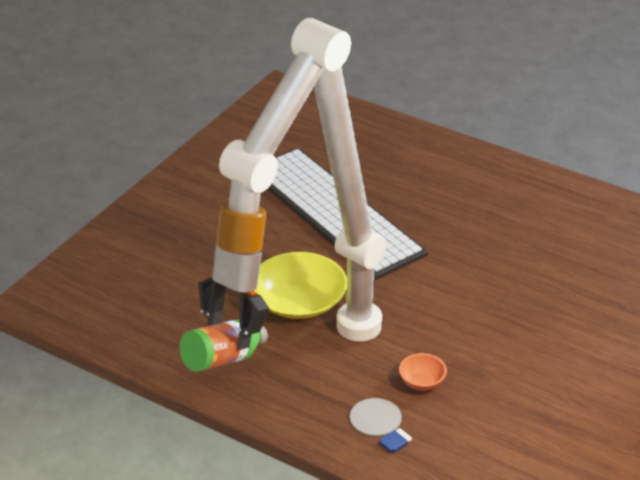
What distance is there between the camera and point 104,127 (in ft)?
15.595

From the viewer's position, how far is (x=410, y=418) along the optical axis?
2.659 meters

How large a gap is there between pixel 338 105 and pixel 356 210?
0.807 ft

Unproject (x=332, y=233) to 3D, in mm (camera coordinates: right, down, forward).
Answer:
(25, -13, 3036)

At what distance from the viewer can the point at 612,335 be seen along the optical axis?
2.825 meters

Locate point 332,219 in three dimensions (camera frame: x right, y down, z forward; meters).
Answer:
(0.025, -0.041, 3.071)

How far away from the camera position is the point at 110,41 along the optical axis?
16.904 feet

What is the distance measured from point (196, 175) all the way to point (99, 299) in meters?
0.427

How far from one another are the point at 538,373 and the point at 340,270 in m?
0.424

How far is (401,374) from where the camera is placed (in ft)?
8.857

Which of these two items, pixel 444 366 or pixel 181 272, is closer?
pixel 444 366

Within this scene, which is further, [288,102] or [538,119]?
[538,119]

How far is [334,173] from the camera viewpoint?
8.405 ft

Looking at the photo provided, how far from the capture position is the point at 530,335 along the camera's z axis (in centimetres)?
282.6

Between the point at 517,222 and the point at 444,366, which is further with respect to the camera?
the point at 517,222

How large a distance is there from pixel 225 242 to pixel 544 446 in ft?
2.153

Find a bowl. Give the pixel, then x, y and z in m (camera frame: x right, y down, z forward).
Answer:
[422,371], at (0.182, 0.234, 2.743)

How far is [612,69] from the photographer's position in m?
5.012
